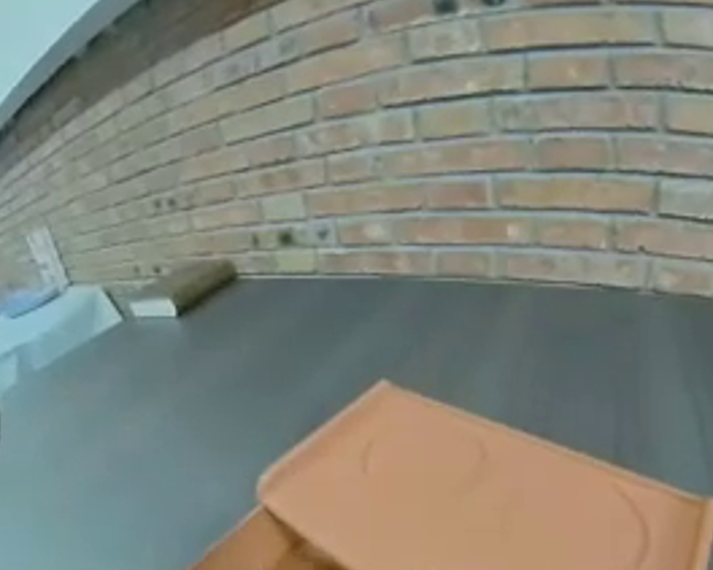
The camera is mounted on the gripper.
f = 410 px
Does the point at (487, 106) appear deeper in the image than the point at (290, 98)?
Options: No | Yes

No

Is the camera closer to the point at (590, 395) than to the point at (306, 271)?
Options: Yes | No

Yes

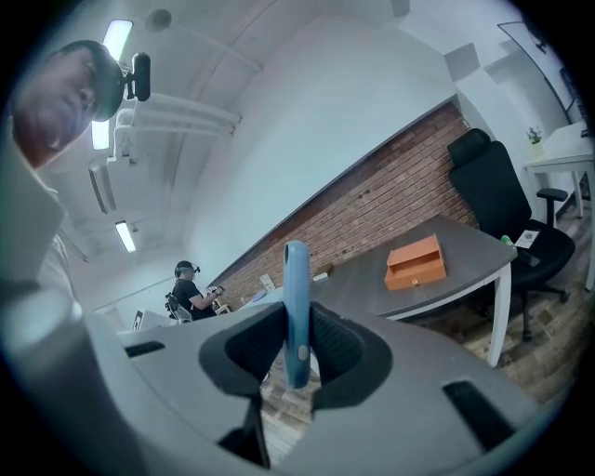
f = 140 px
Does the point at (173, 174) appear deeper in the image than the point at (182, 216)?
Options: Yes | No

No

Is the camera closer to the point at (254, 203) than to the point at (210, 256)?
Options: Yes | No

Yes

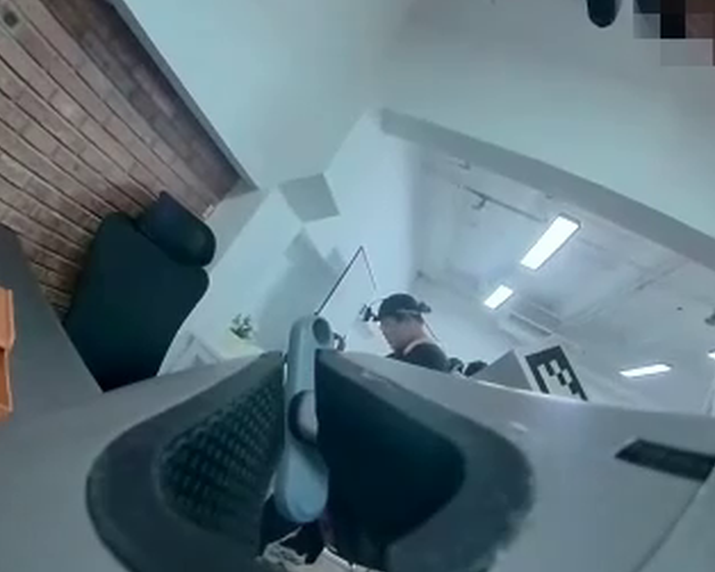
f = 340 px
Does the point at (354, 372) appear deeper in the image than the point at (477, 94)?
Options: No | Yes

No

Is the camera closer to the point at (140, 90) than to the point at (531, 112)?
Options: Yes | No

Yes

